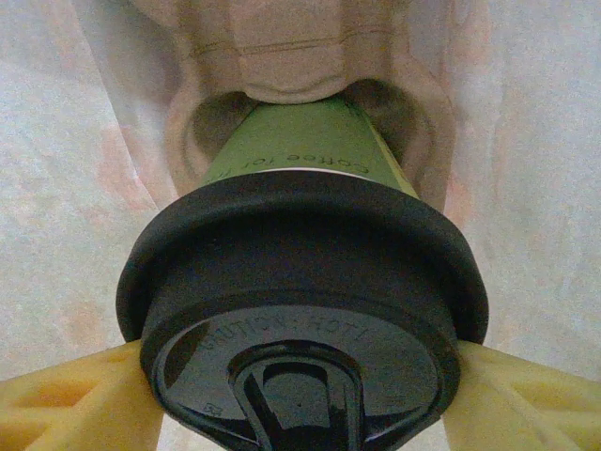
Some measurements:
Which is more close to camera, the bag at (56, 142) or point (244, 406)? Point (244, 406)
Which is more close to camera, point (412, 238) or the brown cardboard socket at (300, 65)? Point (412, 238)
Which is more close to camera, point (378, 138) or the takeout coffee at (300, 282)? The takeout coffee at (300, 282)
Which is more close to camera, point (283, 27) or point (270, 372)? Point (270, 372)
What distance separates point (171, 233) from the camera? 7.3 centimeters
Check: point (223, 194) nearer than 4 centimeters to camera? No
